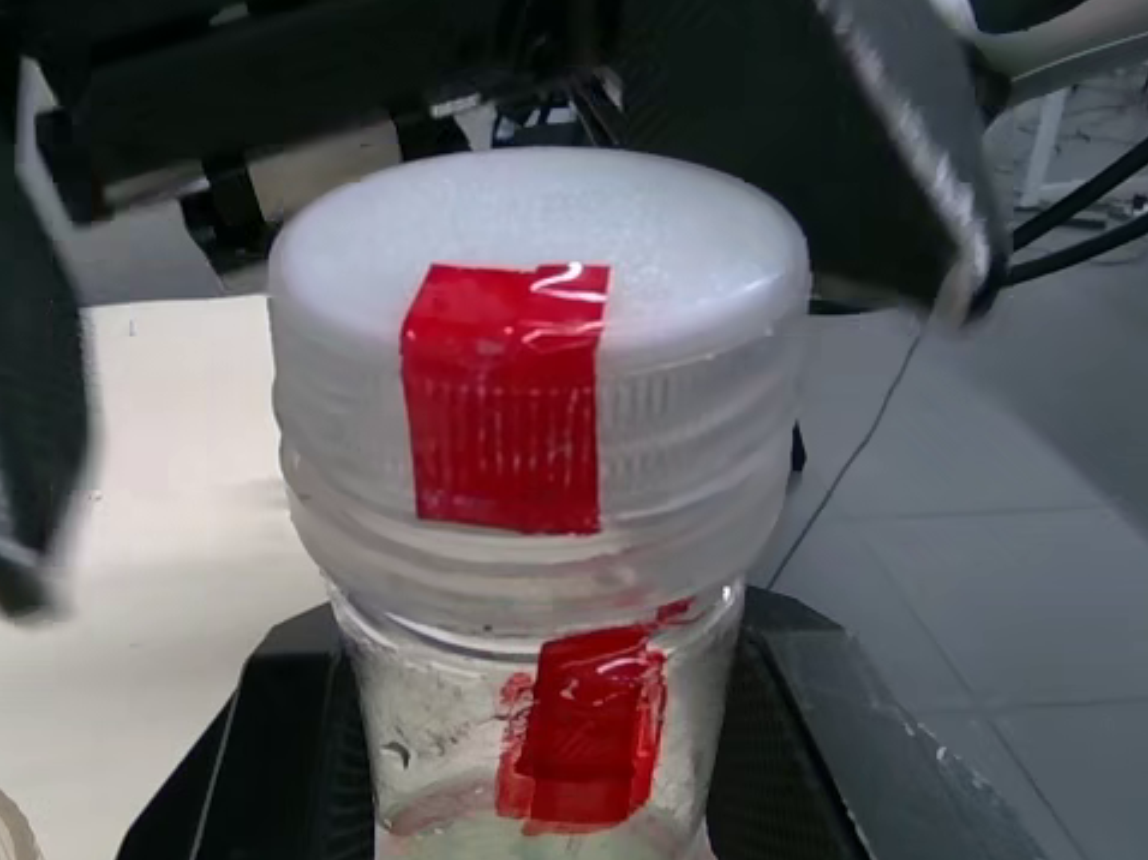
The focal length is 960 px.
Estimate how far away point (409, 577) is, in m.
0.06
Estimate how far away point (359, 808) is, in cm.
7.4
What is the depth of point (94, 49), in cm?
10.0
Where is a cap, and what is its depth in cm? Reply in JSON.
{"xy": [539, 361], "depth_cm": 5.4}
